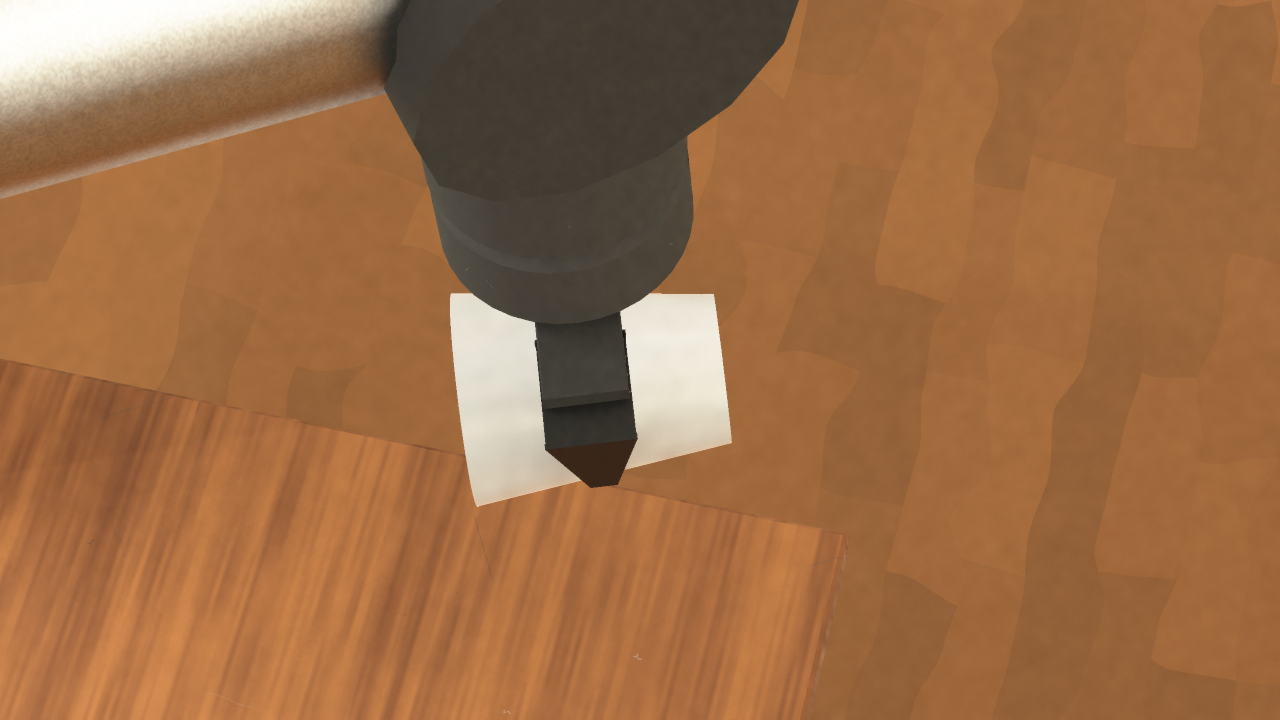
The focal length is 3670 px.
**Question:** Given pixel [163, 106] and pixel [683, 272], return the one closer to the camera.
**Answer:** pixel [163, 106]

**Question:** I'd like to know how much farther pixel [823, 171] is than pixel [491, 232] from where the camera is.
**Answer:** 1.27 meters

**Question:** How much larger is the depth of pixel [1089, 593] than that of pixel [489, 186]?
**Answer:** 1.20 meters

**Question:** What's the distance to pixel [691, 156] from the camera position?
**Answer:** 2.25 meters

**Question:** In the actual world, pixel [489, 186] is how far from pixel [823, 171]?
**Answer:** 1.35 meters

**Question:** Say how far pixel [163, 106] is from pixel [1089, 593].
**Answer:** 1.33 meters

